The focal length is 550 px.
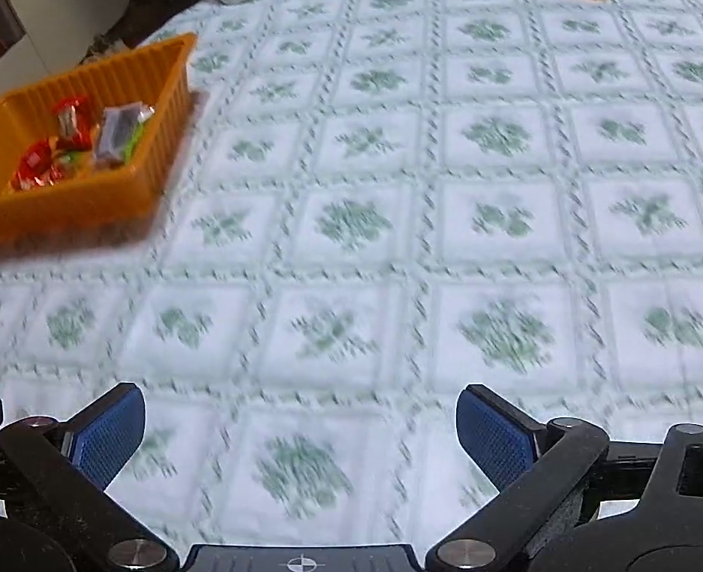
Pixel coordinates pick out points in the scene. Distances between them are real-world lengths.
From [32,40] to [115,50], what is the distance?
464 millimetres

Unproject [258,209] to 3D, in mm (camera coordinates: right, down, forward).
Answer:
(-68, -56, 409)

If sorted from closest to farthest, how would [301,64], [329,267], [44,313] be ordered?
[329,267] < [44,313] < [301,64]

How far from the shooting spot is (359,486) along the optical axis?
27.0cm

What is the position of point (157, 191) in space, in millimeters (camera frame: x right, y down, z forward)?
(-161, -79, 446)

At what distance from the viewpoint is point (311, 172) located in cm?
42.3

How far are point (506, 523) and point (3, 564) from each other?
6.1 cm

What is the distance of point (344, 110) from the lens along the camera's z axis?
0.464 m

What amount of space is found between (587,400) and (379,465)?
11.3 centimetres

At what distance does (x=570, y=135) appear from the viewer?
39.2 cm

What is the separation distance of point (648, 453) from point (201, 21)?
0.735 metres

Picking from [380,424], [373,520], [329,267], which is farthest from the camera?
[329,267]

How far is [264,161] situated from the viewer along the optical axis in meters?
0.444

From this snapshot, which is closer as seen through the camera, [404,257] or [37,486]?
[37,486]

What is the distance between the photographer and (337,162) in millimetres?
426

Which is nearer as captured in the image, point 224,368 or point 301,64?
point 224,368

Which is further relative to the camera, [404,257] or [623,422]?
[404,257]

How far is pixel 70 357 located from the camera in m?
0.358

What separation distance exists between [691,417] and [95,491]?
0.282m

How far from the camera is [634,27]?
47.1 cm

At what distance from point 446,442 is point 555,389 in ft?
0.209

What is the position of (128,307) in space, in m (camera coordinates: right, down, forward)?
(-0.156, 0.016, 0.374)

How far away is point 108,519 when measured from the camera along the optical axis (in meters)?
0.062
